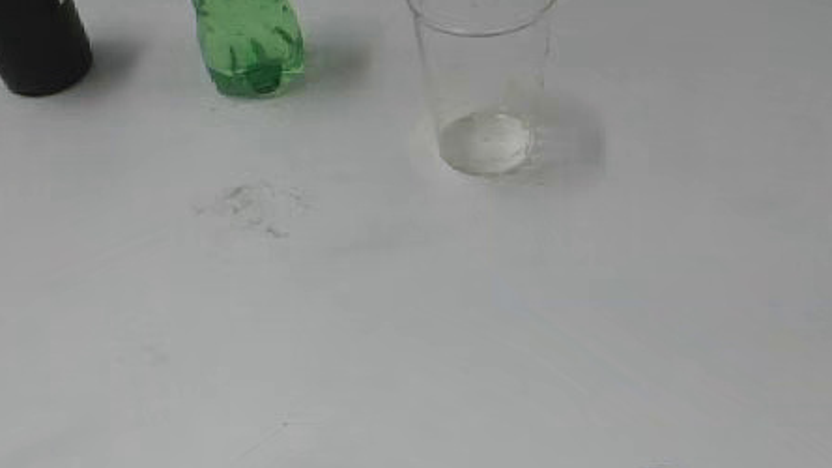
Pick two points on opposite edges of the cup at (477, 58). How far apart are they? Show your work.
Real size ≈ 6.1 cm
Opposite edges: (419, 49), (543, 70)
Size in the image = √((543 - 419)² + (70 - 49)²) = 126 px
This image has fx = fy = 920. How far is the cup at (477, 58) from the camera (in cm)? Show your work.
Distance = focal length × real size / size in the image = 920 × 6.1 / 126 = 44.5 cm
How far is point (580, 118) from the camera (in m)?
0.513
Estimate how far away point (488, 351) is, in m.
0.419
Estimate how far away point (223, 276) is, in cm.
46.1
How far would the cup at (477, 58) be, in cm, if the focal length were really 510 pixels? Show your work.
Distance = focal length × real size / size in the image = 510 × 6.1 / 126 = 24.7 cm
